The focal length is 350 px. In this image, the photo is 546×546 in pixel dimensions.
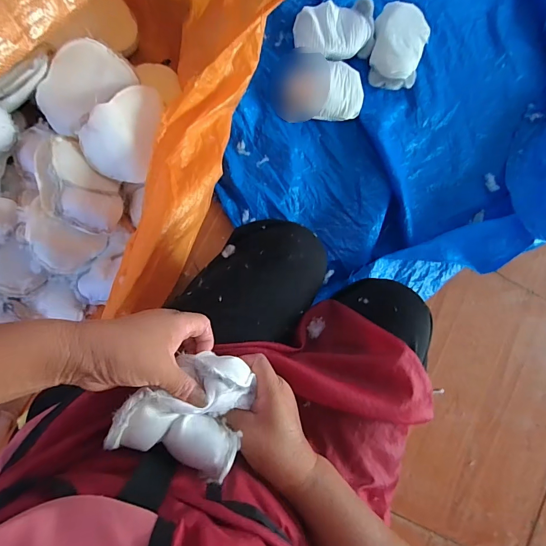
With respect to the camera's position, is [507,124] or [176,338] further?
[507,124]

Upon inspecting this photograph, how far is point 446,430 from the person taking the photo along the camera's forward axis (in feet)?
2.650

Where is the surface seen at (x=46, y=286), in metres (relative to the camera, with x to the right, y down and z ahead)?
(-0.418, 0.024, 0.650)

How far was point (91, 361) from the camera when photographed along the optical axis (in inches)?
10.63

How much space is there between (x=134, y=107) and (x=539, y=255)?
947 millimetres

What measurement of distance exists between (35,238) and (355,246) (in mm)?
593

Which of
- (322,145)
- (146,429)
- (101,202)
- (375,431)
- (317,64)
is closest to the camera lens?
(146,429)

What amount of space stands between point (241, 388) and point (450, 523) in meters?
0.763

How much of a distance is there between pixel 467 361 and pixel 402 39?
2.400 ft

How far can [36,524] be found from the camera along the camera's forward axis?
0.199 metres

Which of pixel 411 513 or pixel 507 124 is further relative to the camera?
pixel 507 124

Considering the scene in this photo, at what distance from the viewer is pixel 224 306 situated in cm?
40.7

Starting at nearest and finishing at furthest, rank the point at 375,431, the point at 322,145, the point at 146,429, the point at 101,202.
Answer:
the point at 146,429, the point at 375,431, the point at 101,202, the point at 322,145

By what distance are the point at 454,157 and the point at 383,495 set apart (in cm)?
75.6

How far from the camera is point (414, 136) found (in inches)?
33.08

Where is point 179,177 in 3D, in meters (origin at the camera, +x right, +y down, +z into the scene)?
(-0.158, -0.162, 0.595)

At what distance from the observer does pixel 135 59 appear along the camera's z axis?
2.439 feet

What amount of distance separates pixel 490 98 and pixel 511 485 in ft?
3.006

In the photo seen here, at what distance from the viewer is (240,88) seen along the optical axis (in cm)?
67.7

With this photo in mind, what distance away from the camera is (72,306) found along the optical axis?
67.2cm

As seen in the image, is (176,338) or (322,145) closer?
(176,338)

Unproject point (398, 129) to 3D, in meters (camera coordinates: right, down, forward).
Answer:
(0.290, -0.332, 0.821)

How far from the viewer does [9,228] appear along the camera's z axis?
58.0cm
